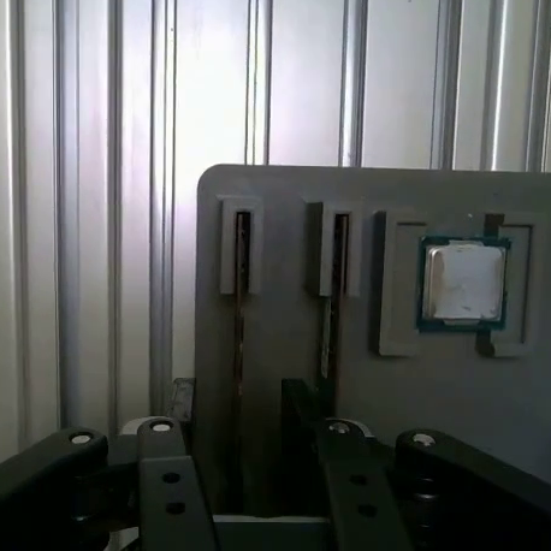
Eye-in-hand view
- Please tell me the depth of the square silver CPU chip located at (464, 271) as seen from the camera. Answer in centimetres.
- roughly 18.2cm
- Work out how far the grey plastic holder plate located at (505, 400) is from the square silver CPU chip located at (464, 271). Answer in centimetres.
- roughly 6.4cm
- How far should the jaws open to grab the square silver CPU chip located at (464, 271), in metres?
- roughly 0.032m
